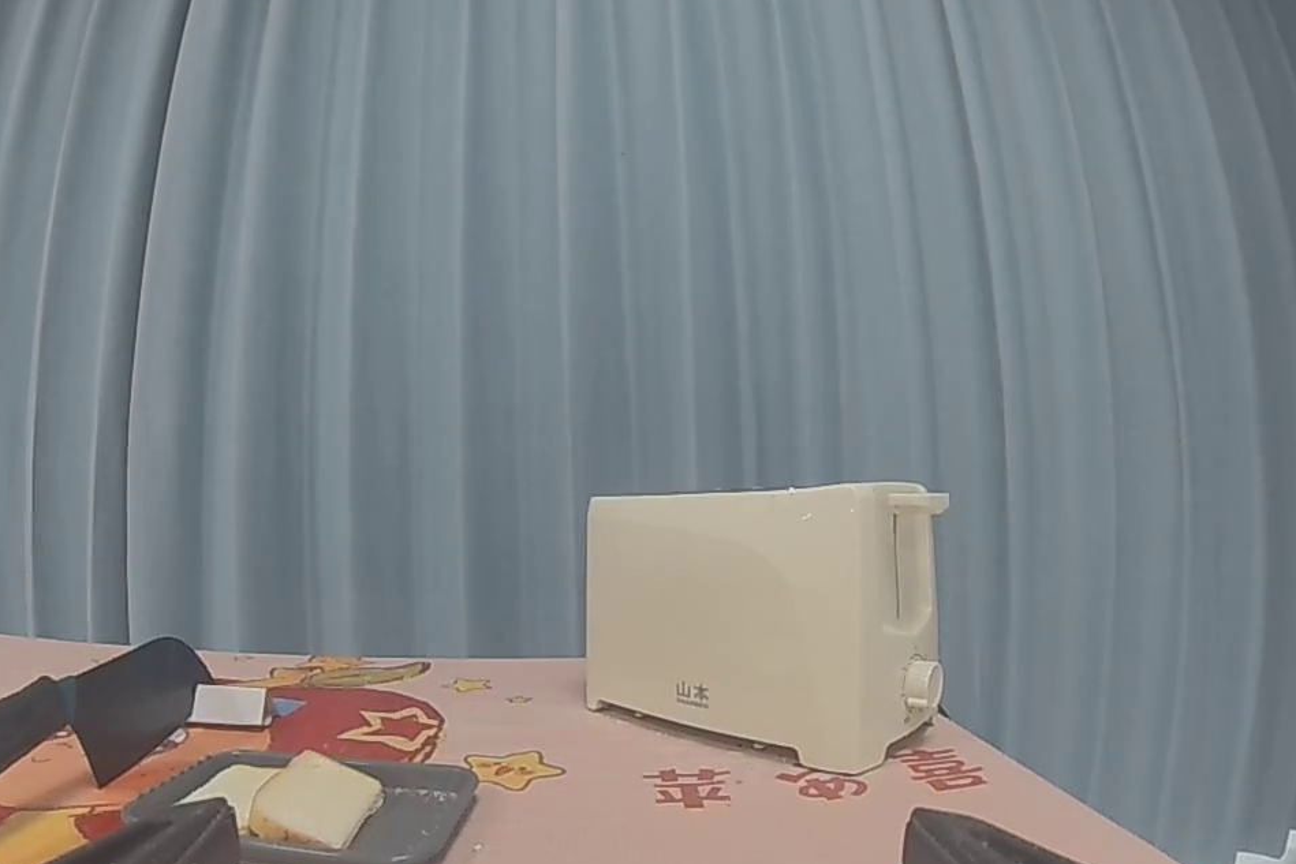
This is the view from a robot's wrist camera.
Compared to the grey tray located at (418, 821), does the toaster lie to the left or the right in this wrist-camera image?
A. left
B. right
B
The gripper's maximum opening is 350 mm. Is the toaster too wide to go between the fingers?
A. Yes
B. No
B
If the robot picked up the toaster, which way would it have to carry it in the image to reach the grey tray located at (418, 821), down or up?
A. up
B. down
B
